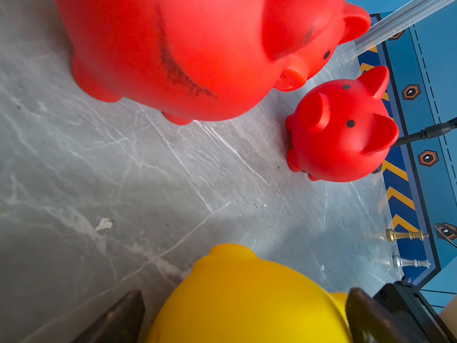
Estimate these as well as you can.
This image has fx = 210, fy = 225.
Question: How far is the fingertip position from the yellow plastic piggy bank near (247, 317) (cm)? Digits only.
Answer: 1.8

